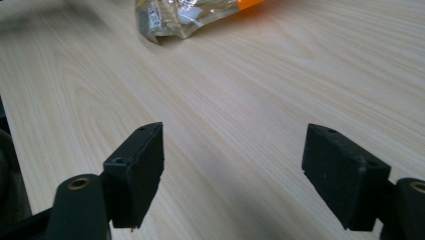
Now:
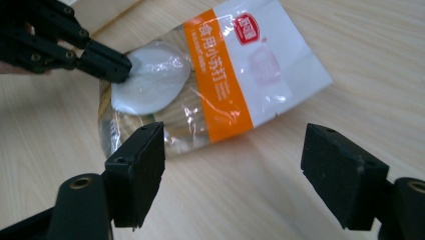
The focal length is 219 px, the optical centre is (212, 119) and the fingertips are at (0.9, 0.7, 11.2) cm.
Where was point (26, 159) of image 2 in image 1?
[63, 50]
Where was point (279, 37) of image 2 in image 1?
out of view
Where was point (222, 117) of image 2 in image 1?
out of view
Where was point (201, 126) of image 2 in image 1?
[232, 0]
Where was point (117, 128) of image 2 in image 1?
[157, 10]
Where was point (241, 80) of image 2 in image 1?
out of view
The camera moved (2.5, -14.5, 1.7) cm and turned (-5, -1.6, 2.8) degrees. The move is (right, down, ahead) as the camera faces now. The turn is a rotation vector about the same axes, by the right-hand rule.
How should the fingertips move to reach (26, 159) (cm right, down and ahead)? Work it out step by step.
In image 1: (63, 50)
Lens distortion: small
Corrected for the turn = (63, 50) rotated by (5, 1.6, -2.8) degrees = (64, 37)
Shift in y = 37 - 159 = -122 px
Pixels from centre = 37 - 119 = -82 px
Depth = (focal length * move down - pixels from centre * move ahead) / shift = (219 * (-14.5) - (-82) * 1.7) / (-122) = (-3175.5 - (-139.4)) / (-122) = -3036.1 / (-122) = 24.9 cm
Right of the camera: about -21.4 cm
Down from the camera: about 4.6 cm
From the fingertips = (right, down, depth) - fingertips = (-21.4, 4.6, 24.9) - (0.9, 0.7, 11.2) = (-22.3, 3.9, 13.7) cm
Would closing now pinch that exact spot? no
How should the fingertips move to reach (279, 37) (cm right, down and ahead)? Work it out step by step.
In image 1: out of view, so can't triangulate
Estimated depth: about 19.3 cm
Right of the camera = (x - centre x) * depth / focal length = (279 - 212) * 19.3 / 219 = 5.9 cm
Down from the camera = (y - centre y) * depth / focal length = (37 - 119) * 19.3 / 219 = -7.2 cm
From the fingertips = (right, down, depth) - fingertips = (5.9, -7.2, 19.3) - (0.9, 0.7, 11.2) = (5.0, -7.9, 8.1) cm
Would closing now pinch that exact spot? no
